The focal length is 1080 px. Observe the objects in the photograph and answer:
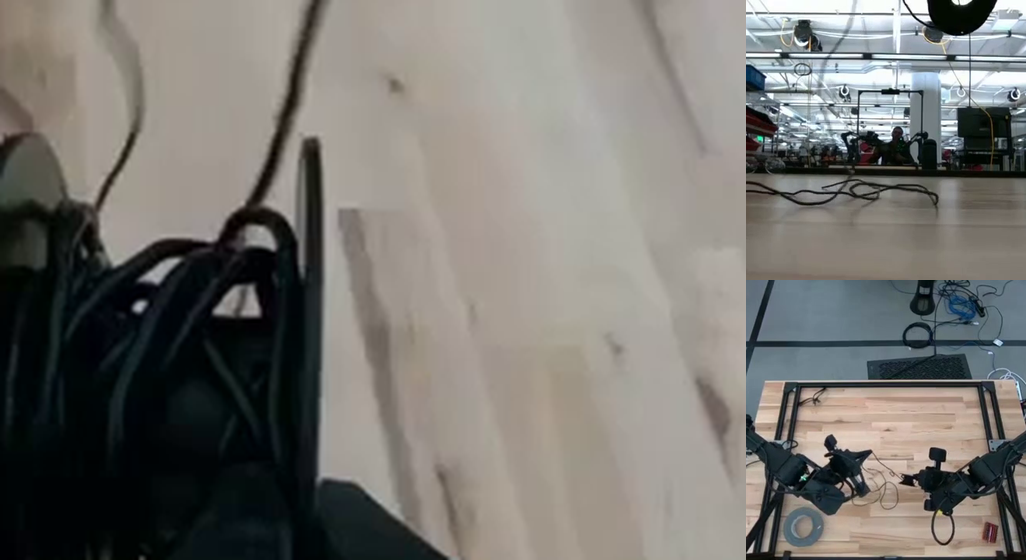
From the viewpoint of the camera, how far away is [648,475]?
1.295ft

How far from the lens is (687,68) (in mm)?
510

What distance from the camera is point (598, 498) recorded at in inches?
15.05

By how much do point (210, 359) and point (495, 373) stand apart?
0.279 meters

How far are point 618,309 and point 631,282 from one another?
0.050ft

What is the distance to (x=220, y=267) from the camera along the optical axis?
0.412 ft

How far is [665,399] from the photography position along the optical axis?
0.414 m

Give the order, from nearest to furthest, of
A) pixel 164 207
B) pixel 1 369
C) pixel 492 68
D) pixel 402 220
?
pixel 1 369 < pixel 164 207 < pixel 402 220 < pixel 492 68

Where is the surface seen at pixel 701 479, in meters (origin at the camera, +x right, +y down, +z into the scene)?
(0.115, 0.072, 0.402)

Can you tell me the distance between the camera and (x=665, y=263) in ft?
1.467

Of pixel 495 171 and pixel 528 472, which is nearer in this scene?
pixel 528 472

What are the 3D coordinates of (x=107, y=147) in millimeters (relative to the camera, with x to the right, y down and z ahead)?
(-95, -48, 377)

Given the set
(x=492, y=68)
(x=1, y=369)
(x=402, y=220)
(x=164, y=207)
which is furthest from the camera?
(x=492, y=68)

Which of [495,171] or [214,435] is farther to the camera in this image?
[495,171]

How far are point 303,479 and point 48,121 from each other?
0.986ft

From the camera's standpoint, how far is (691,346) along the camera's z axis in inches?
16.97

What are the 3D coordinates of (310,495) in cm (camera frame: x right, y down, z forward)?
(-0.6, 2.0, 9.9)

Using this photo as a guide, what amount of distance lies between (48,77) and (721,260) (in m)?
0.276

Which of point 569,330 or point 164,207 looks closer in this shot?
point 164,207

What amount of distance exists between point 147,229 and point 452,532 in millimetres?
144

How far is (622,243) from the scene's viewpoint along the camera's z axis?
1.457 feet

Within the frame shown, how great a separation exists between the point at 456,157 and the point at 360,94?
4.5 centimetres

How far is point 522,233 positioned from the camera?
427 mm
